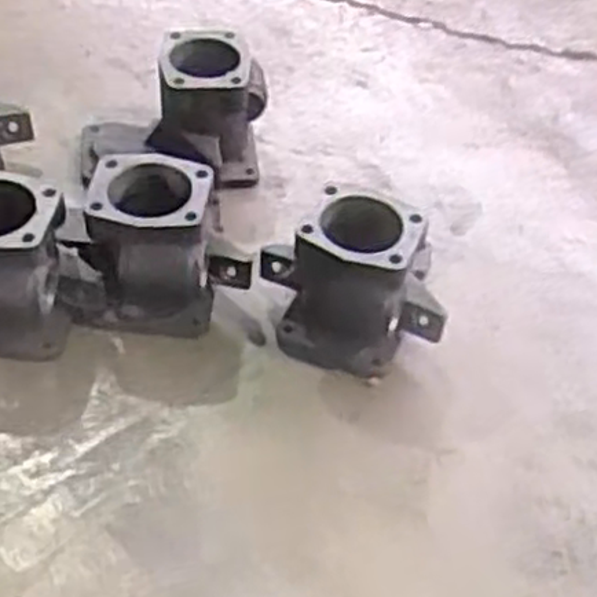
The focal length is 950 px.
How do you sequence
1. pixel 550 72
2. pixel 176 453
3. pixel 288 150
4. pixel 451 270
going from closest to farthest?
1. pixel 176 453
2. pixel 451 270
3. pixel 288 150
4. pixel 550 72

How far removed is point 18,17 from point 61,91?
18.4cm

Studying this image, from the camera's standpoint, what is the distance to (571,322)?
2.992 feet

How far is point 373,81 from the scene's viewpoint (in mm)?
1155

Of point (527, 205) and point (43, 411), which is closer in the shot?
point (43, 411)

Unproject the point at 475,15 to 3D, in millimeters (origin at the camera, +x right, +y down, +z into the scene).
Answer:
(238, -380, 1255)

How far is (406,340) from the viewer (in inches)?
33.93

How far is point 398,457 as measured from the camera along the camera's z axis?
2.636 ft

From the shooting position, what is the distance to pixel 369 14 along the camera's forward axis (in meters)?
1.242

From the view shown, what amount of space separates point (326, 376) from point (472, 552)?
0.680 feet

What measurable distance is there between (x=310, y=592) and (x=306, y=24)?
76.6 centimetres

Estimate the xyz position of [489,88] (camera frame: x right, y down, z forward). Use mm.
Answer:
(237, -261, 1161)

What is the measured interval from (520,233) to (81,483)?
1.692 feet

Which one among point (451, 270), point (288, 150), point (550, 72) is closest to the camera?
point (451, 270)

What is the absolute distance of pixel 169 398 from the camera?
2.751ft

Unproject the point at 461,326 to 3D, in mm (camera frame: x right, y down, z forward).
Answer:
(155, 27, 895)

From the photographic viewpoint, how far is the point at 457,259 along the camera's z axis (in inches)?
37.99

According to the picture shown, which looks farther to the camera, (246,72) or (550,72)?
(550,72)

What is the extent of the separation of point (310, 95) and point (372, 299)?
40.9cm

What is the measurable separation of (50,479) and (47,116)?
47.2 centimetres

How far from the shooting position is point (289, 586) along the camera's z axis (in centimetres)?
72.4

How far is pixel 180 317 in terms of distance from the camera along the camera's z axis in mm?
894

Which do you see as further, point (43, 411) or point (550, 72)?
point (550, 72)
